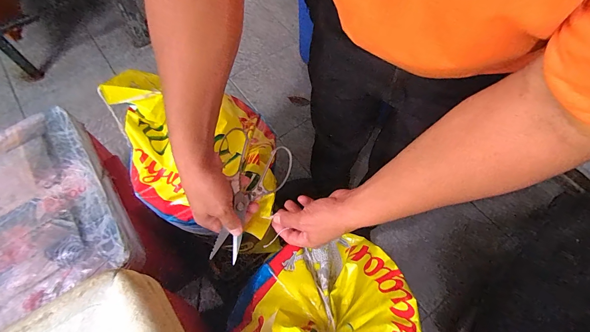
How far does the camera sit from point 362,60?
0.53m

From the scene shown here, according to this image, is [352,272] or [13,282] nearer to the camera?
[352,272]

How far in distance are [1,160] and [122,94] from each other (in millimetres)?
414

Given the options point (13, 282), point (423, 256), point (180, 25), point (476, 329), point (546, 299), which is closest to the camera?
point (180, 25)

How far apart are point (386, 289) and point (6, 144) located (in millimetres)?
831

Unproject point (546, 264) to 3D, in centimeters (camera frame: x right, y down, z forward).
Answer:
(56.8, 22.3, 69.1)

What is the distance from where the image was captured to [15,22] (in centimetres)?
127.1

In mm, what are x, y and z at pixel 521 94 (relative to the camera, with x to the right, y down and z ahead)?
(190, -60, 256)

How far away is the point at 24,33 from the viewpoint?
1.32 metres

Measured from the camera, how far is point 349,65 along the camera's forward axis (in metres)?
0.55

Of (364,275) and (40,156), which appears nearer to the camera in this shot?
(364,275)

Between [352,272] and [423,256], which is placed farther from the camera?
[423,256]

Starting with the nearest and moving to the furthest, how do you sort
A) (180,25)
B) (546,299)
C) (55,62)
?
(180,25)
(546,299)
(55,62)

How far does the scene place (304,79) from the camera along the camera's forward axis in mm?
1440

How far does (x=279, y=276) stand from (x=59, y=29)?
5.659 feet

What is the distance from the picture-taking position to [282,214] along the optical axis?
44.7 cm

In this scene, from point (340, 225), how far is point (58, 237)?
54.7 centimetres

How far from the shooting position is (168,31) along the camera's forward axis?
316 millimetres

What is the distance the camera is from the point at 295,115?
133.7 centimetres

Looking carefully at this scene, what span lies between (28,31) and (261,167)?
4.922 feet

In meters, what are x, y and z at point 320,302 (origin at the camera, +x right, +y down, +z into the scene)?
(0.036, 0.190, 0.426)

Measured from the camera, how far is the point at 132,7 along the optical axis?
51.53 inches

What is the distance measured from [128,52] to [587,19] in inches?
66.04
